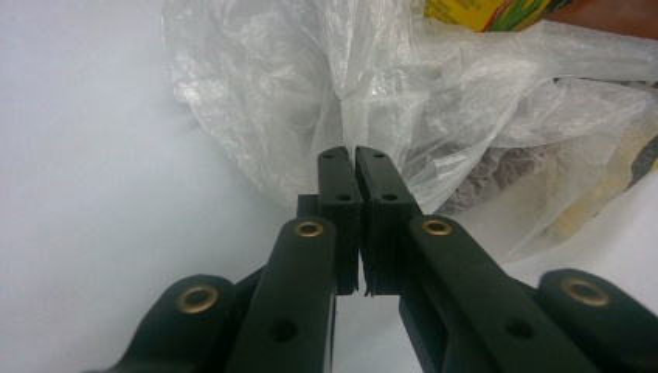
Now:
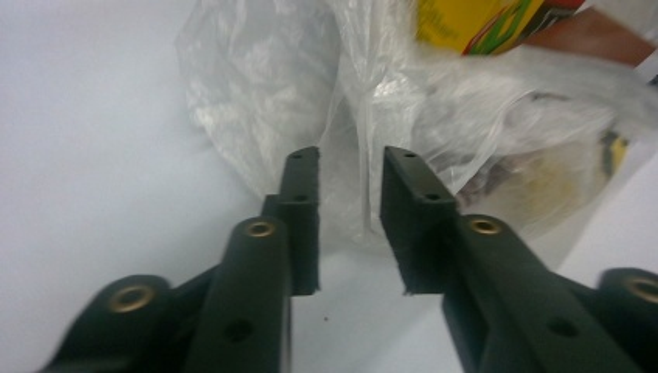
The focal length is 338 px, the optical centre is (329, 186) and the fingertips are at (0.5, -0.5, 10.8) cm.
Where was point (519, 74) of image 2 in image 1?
[539, 53]
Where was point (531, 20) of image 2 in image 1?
out of view
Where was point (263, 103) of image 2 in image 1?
[258, 80]
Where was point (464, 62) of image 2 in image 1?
[475, 42]
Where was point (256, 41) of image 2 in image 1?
[255, 13]
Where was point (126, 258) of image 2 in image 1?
[125, 248]
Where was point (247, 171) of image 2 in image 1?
[245, 154]
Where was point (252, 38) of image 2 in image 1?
[249, 9]
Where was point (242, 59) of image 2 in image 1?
[238, 32]
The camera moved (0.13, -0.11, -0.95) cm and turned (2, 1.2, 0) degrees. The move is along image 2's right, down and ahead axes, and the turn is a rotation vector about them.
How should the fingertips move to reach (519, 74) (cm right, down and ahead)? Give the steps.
Match in image 1: (539, 53)
Lens distortion: small
With the camera's turn undone = (539, 53) rotated by (-2, -1.2, 0) degrees = (527, 68)
Disparity in x = 527 - 519 = 8 px, too small to triangulate
Depth ≈ 15.1 cm
Right of the camera = (x - centre x) * depth / focal length = (519 - 329) * 15.1 / 338 = 8.5 cm
Down from the camera = (y - centre y) * depth / focal length = (74 - 186) * 15.1 / 338 = -5.0 cm
Offset = (right, down, depth) - fingertips = (8.5, -5.0, 15.1) - (0.5, -0.5, 10.8) = (8.0, -4.5, 4.3) cm
If I closed now, would that point be between the fingertips? no
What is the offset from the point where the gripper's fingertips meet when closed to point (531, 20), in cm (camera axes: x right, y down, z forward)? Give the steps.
Match in image 1: out of view, so can't triangulate
Depth ≈ 18.1 cm
Right of the camera ≈ 11.0 cm
Down from the camera ≈ -9.0 cm
Offset = (right, down, depth) - fingertips = (11.0, -9.0, 18.1) - (0.5, -0.5, 10.8) = (10.5, -8.5, 7.3) cm
If I closed now, would that point be between the fingertips? no
